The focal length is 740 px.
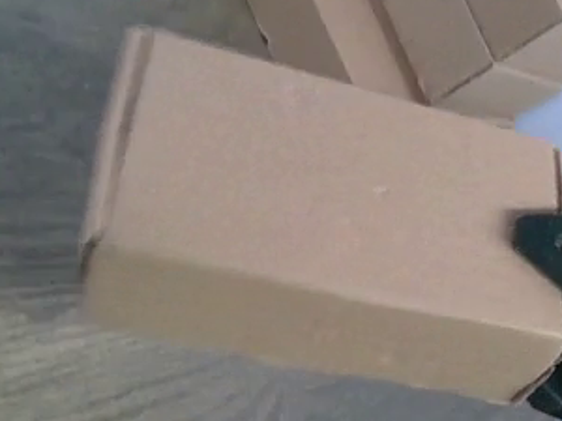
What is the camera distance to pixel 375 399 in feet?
1.583

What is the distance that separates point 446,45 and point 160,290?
16.63 inches

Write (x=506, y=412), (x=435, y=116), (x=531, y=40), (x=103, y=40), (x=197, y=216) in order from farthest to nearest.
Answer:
(x=506, y=412) → (x=531, y=40) → (x=103, y=40) → (x=435, y=116) → (x=197, y=216)

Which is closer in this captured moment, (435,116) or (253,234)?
(253,234)

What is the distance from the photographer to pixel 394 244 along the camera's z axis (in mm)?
259

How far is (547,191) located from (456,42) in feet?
1.075

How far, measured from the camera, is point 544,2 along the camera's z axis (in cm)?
55.0

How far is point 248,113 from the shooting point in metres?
0.268

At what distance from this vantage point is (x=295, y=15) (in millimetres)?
571

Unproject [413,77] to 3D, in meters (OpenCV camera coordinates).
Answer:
(0.111, -0.110, 0.623)

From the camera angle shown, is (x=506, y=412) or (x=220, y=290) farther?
(x=506, y=412)

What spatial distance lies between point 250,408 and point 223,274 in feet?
0.604

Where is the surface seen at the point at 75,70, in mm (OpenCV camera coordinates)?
(-112, -76, 426)

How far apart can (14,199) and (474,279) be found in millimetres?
219

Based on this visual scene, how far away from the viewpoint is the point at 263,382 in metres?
0.416

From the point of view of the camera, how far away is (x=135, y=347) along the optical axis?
0.365 meters

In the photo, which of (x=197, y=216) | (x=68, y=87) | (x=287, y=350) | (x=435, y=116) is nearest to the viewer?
(x=197, y=216)

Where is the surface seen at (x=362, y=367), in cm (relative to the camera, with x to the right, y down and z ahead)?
(3.2, 6.1, 27.9)

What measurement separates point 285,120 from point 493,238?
8.9cm

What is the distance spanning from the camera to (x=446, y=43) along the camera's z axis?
23.48 inches

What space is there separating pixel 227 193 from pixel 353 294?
0.054 metres

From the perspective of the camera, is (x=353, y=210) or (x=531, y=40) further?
(x=531, y=40)

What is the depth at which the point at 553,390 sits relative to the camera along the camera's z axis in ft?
1.038
